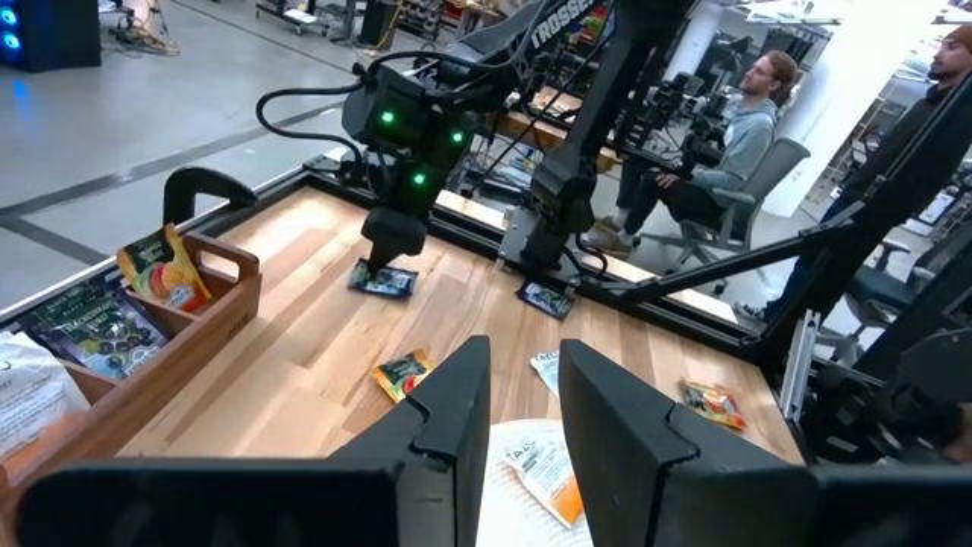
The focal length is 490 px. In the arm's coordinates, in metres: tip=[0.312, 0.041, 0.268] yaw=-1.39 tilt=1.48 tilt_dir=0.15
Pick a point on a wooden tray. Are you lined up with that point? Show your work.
Wooden tray: pixel (88, 438)
Going straight down, the gripper lands: below the picture
Offset right in the picture ~ -0.191 m
Offset up in the picture ~ 0.128 m
Picture right, in the arm's axes = (cos(yaw), sin(yaw)) = (cos(-1.39), sin(-1.39)) = (0.180, -0.984)
Picture up, in the arm's axes = (-sin(yaw), cos(yaw)) = (0.984, 0.180)
Move = offset right * picture right + offset up * picture up = -0.191 * (0.180, -0.984) + 0.128 * (0.984, 0.180) = (0.092, 0.211) m
New position = tip + move = (0.312, 0.041) + (0.092, 0.211) = (0.404, 0.252) m
Length of the move = sqrt(0.092**2 + 0.211**2) = 0.230 m
Lined up (within 0.02 m)? 0.230 >= 0.02, so no
